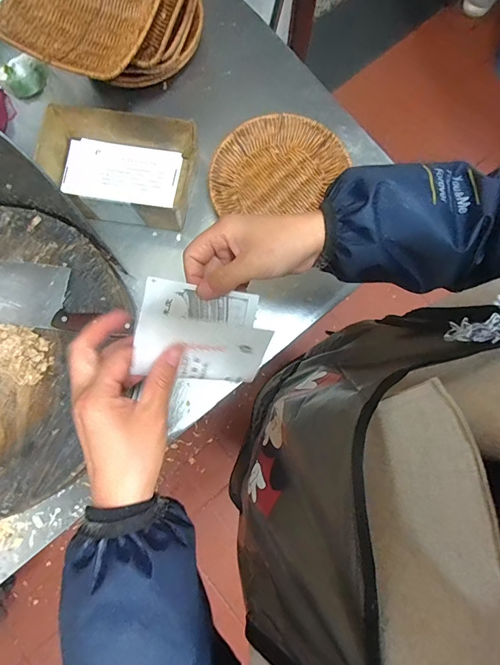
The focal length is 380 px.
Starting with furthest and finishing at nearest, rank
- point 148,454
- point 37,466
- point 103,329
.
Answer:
point 37,466 → point 103,329 → point 148,454

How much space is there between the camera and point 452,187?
1.059ft

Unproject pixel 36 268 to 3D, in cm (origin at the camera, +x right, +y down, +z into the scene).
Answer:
(-30.2, -9.1, 52.9)

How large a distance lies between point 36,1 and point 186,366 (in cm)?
58.7

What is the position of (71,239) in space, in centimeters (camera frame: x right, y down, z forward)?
(-25.7, -13.5, 53.9)

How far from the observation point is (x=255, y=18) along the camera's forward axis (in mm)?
663

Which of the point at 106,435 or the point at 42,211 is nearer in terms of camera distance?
the point at 106,435

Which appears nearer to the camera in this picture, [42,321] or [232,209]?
[42,321]

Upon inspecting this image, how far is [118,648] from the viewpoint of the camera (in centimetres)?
21.9

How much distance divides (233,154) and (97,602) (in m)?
0.588

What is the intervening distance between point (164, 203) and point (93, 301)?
0.634 ft

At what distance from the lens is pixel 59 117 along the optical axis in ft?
1.860

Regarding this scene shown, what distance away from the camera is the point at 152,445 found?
0.257m

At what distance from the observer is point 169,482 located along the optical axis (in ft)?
4.285

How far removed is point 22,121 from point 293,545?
0.777 metres

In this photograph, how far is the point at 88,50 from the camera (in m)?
0.524

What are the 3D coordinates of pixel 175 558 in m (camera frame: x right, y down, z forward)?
(-0.047, 0.142, 0.240)

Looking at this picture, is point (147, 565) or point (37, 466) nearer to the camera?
point (147, 565)

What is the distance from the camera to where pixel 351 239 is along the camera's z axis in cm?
30.2

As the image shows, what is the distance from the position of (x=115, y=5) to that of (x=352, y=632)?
2.470 ft

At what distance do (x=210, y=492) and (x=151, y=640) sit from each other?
3.865 feet

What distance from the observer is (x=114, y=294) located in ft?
1.728

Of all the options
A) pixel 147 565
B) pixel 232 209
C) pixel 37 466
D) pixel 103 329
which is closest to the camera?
pixel 147 565
